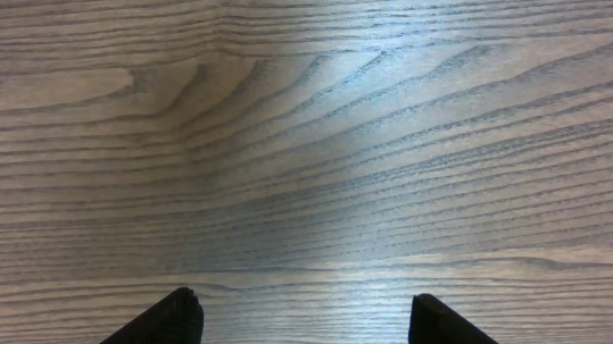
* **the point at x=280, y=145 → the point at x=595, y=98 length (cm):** 17.4
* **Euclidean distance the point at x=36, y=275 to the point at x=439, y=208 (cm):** 24.7
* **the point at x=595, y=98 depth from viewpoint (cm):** 20.0
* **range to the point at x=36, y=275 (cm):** 22.3
